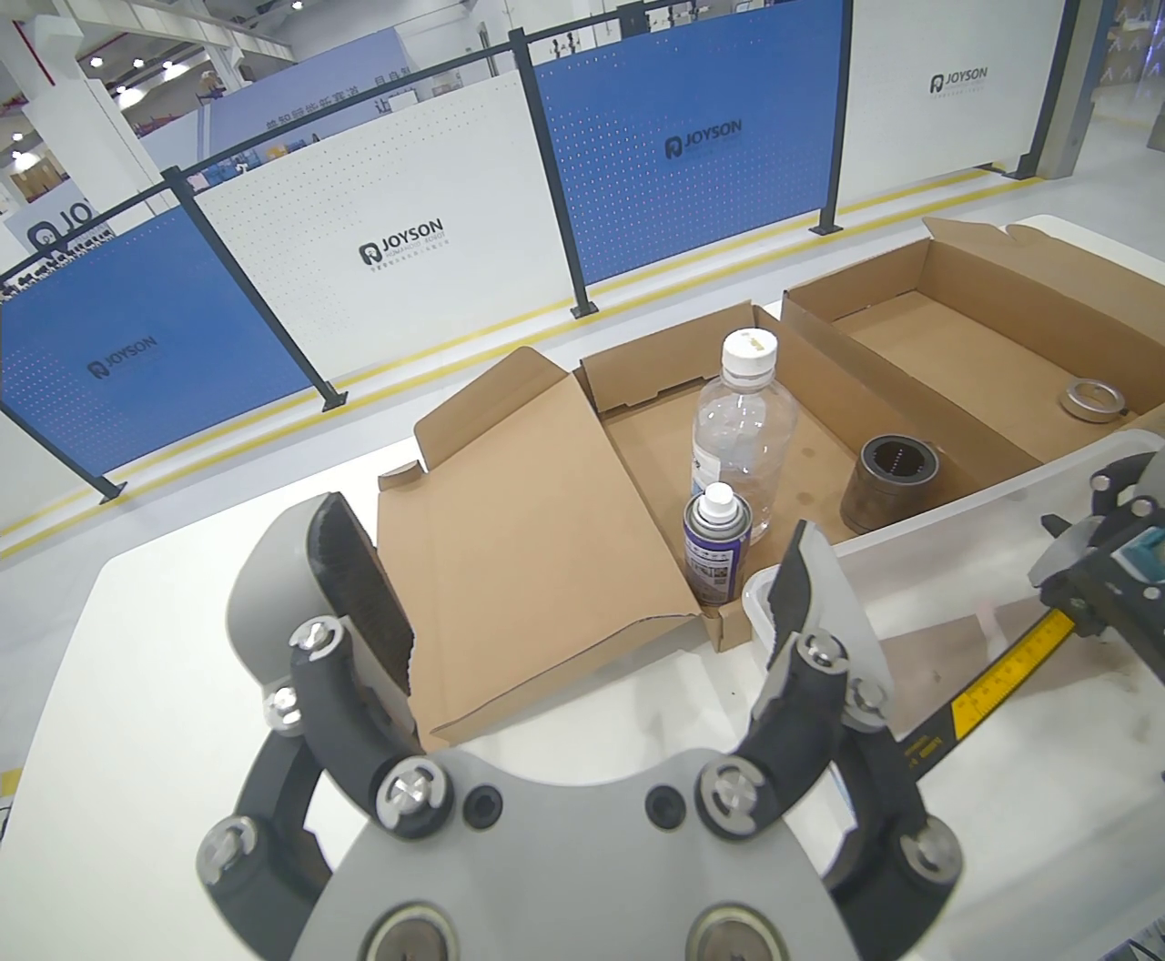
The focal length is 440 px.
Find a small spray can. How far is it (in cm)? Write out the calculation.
Pixel: (717, 519)
Edges: (684, 544), (747, 544)
Apparent size = 747 - 684 = 63 px
Actual size ~ 4.0 cm
Depth = focal length * actual size / apparent size = 440 * 4.0 / 63 = 27.9 cm
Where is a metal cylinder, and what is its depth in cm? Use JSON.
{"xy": [896, 469], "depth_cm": 32.7}
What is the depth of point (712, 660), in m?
0.320
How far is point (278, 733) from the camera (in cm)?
8.0
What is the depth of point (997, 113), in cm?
208.0
